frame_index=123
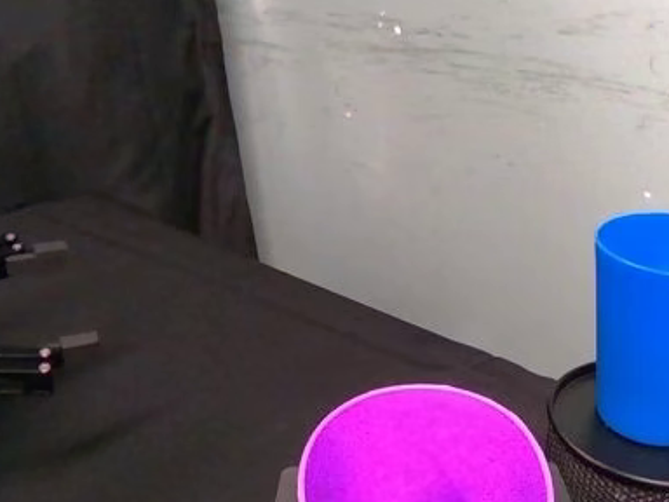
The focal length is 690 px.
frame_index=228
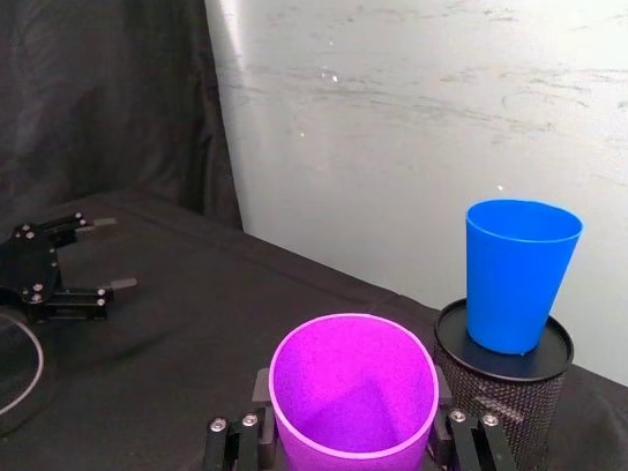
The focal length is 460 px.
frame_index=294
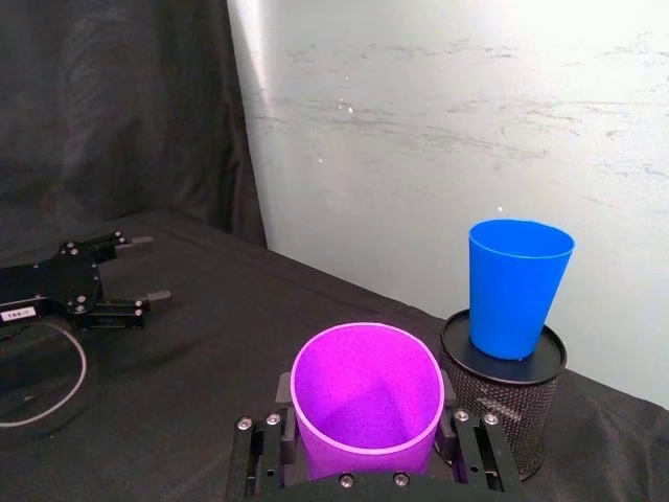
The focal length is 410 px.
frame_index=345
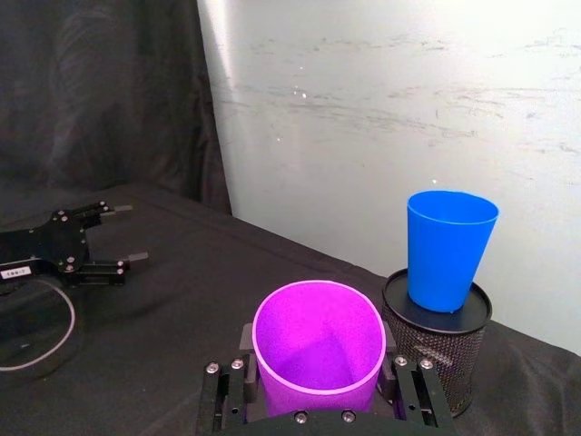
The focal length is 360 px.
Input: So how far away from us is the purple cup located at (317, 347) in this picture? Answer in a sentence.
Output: The z-distance from the camera to the purple cup located at (317, 347) is 16.9 centimeters.
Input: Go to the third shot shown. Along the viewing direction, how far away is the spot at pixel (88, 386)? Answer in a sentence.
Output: In camera coordinates, the spot at pixel (88, 386) has a depth of 39.9 centimeters.
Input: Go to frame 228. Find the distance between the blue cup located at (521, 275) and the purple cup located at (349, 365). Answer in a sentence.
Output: The distance separating the blue cup located at (521, 275) and the purple cup located at (349, 365) is roughly 13.3 centimeters.
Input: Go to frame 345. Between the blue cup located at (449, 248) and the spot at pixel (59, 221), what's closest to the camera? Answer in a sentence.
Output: For the blue cup located at (449, 248) versus the spot at pixel (59, 221), closer to the camera is the blue cup located at (449, 248).
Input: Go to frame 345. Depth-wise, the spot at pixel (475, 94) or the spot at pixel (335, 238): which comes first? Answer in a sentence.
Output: Of the spot at pixel (475, 94) and the spot at pixel (335, 238), the lower depth value goes to the spot at pixel (475, 94).
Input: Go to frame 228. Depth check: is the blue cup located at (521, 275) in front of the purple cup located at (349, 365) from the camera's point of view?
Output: No.
